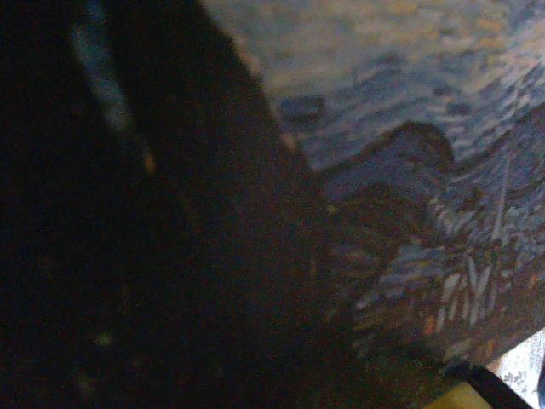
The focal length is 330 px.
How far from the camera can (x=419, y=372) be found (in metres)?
0.057
